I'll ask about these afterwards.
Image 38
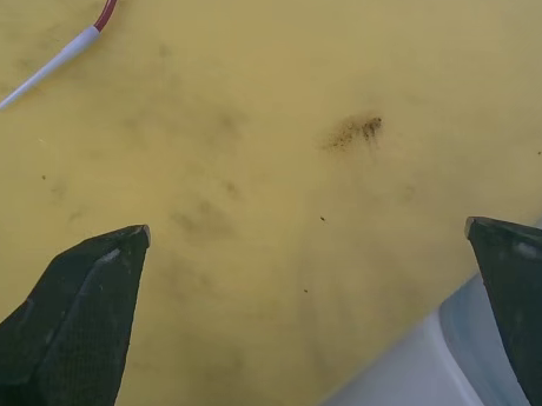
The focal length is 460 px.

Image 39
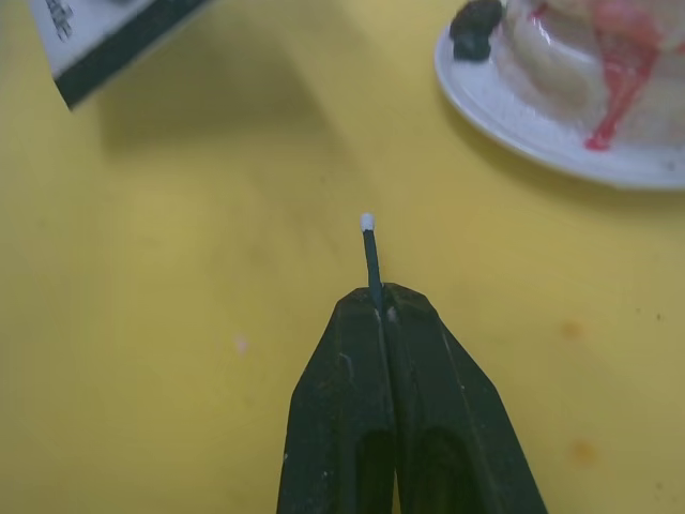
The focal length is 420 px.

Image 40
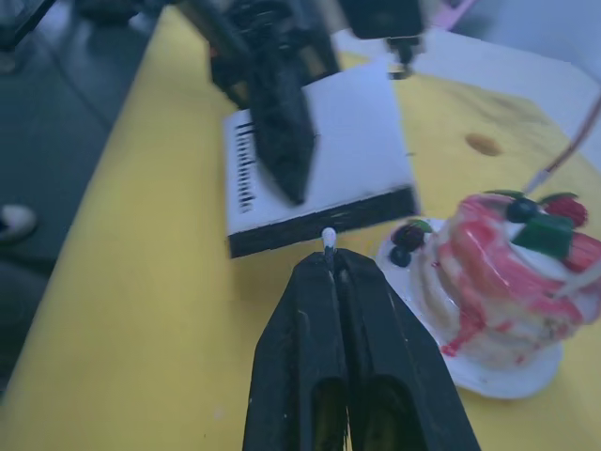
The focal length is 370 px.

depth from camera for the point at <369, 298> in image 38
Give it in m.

Roughly 0.16 m.

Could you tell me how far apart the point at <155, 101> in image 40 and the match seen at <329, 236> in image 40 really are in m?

Around 0.24 m, point to point.

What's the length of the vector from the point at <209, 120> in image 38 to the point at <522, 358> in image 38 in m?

Roughly 0.12 m.

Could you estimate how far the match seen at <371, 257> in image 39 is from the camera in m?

It's 0.11 m away.

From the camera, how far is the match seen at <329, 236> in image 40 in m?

Roughly 0.11 m from the viewpoint.

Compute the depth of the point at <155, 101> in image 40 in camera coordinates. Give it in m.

Roughly 0.29 m from the viewpoint.

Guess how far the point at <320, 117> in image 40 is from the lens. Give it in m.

Looks like 0.16 m.

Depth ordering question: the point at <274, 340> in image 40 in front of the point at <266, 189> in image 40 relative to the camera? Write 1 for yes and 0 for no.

1

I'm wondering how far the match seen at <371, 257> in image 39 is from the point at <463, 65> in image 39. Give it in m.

Roughly 0.10 m in a straight line.

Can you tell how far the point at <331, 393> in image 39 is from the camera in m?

Looks like 0.06 m.

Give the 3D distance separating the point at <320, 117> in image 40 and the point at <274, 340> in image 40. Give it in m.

Just about 0.12 m.

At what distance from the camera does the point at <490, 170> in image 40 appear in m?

0.36 m from the camera.

